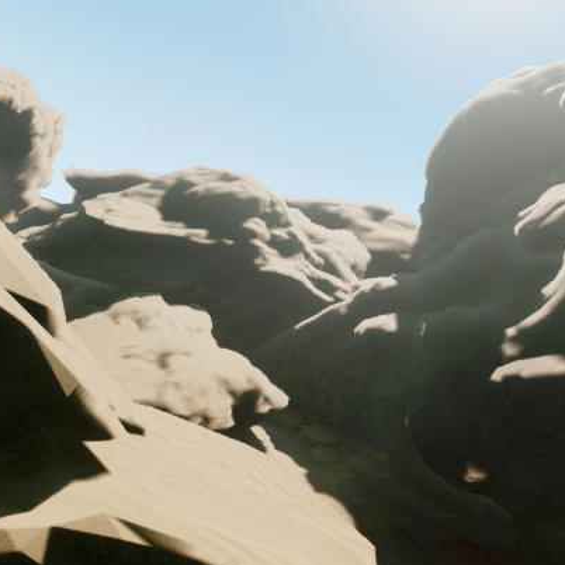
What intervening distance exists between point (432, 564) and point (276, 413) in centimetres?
1641

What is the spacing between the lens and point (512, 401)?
82.5 ft

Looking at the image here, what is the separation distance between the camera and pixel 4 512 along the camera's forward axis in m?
5.06

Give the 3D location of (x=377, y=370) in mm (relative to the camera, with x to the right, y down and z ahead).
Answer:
(9308, 8418, 42256)

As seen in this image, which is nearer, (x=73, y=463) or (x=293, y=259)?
(x=73, y=463)

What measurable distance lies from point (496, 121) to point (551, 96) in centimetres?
810

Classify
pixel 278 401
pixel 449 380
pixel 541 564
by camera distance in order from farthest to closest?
pixel 278 401 > pixel 449 380 > pixel 541 564

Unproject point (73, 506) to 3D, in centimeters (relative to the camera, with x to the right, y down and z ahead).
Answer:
(-226, 249, 538)

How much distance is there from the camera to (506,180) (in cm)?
5762

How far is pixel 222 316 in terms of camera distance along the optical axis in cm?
5944

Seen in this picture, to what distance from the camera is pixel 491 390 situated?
89.5 ft

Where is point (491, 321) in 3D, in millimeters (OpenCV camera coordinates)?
(15709, 2893, 31776)

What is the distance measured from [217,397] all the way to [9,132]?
59675mm

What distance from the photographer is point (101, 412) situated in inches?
239

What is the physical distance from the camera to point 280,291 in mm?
56851

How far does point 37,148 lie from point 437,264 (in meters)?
61.2

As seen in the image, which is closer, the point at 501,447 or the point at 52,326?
the point at 52,326

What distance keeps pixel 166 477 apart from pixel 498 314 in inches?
1195

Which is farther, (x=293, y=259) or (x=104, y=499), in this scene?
(x=293, y=259)

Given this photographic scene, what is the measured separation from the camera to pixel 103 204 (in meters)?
47.5

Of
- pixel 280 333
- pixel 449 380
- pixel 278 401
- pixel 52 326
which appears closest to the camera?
pixel 52 326

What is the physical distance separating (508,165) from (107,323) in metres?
53.6

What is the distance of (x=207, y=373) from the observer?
32715mm
